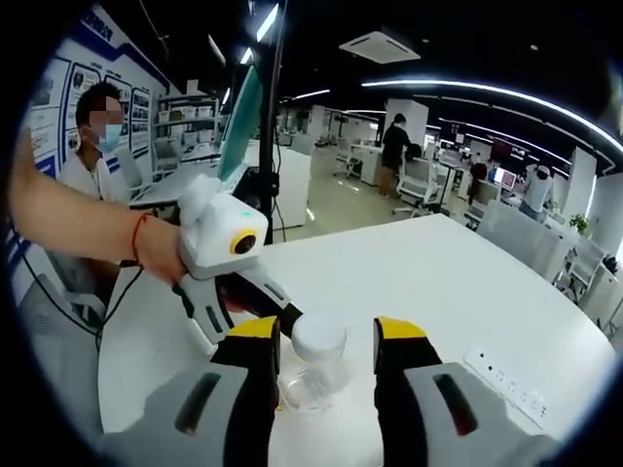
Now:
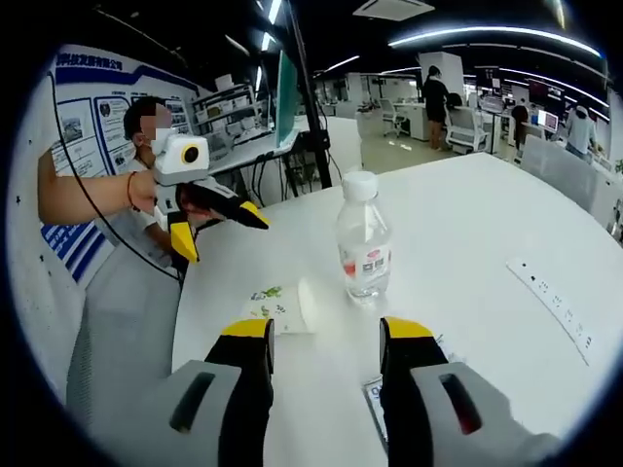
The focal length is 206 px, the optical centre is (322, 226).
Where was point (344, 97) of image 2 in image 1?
[303, 129]
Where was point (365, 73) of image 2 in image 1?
[330, 108]
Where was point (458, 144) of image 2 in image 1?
[409, 194]
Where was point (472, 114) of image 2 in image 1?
[429, 166]
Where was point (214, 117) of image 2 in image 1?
[175, 121]
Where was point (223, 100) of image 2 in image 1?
[189, 105]
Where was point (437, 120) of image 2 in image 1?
[391, 167]
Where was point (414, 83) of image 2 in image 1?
[375, 126]
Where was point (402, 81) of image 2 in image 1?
[363, 122]
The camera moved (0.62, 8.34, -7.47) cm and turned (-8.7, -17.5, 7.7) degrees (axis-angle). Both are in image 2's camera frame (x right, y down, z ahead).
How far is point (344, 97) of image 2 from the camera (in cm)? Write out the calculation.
Same point in image 1: (303, 129)
Lens distortion: too large to triangulate
Depth ≈ 455.7 cm
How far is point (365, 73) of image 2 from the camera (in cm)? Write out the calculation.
Same point in image 1: (330, 108)
Lens distortion: too large to triangulate
Depth ≈ 410.7 cm
